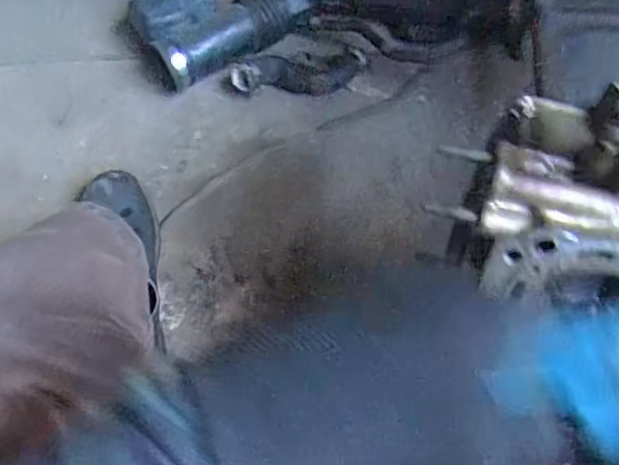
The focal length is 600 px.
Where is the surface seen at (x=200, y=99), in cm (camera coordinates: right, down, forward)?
(-16.7, -20.4, 90.9)

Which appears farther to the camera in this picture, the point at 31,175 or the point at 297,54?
the point at 297,54

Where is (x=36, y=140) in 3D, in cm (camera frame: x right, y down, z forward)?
(-40.4, -13.6, 86.9)

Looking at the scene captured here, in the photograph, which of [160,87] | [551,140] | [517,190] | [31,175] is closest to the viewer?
[517,190]

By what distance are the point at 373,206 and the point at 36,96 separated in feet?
1.797

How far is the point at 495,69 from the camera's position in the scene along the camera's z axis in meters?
0.870

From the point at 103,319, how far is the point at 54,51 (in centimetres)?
64.8

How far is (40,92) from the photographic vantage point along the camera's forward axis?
91.4cm

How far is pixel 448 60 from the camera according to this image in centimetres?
90.5

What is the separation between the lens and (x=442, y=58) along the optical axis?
35.74 inches

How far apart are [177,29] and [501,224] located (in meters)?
0.690

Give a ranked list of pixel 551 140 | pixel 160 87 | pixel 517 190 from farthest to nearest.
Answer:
pixel 160 87 > pixel 551 140 > pixel 517 190

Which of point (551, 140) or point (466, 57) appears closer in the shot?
point (551, 140)

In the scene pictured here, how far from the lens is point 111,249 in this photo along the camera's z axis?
51.0 cm

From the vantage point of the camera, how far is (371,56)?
36.43 inches

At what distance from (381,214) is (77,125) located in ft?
1.556

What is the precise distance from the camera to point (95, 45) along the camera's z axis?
97.0cm

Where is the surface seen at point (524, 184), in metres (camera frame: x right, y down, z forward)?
(0.119, -0.027, 0.338)

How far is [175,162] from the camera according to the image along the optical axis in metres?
0.863

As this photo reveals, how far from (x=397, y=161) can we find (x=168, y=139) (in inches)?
13.33

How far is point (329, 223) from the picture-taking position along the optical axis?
2.643 ft

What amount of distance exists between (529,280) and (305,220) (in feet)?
1.565
